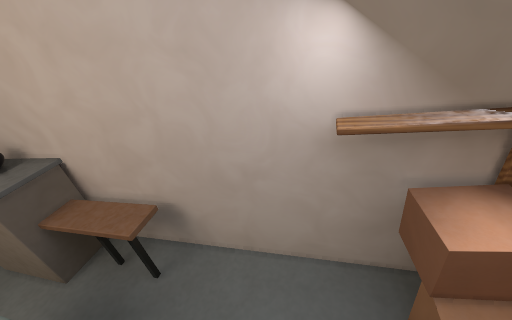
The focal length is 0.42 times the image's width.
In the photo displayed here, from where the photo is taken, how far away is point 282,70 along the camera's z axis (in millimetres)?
1209

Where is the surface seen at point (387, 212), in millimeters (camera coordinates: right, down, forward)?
(895, 357, 1536)

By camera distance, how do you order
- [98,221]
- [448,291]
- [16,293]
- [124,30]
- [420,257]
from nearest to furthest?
[448,291]
[420,257]
[124,30]
[98,221]
[16,293]

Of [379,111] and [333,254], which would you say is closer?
[379,111]

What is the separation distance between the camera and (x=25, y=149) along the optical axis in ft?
7.39

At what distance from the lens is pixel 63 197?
222.3 cm

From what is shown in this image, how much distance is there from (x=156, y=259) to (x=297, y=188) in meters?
1.69

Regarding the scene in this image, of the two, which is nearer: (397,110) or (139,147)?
(397,110)

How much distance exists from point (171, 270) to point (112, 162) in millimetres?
1149

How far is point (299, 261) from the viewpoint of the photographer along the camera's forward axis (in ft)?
6.60

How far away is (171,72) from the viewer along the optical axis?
1383 millimetres

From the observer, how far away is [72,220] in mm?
1982

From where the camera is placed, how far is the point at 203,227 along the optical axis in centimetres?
219.4

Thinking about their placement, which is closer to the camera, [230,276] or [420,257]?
[420,257]

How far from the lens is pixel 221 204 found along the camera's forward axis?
76.28 inches

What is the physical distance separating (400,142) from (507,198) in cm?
52.1

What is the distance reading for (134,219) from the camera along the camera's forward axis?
1.84 metres

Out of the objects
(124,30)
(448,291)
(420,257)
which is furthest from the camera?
(124,30)

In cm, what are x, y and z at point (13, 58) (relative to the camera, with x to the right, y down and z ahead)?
(-177.1, -74.1, 164.8)

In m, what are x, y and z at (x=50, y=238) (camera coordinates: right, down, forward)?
(-1.928, 0.736, 2.118)

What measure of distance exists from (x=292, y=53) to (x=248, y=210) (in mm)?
1241

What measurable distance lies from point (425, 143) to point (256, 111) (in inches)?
37.45

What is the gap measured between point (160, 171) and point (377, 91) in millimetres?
1676
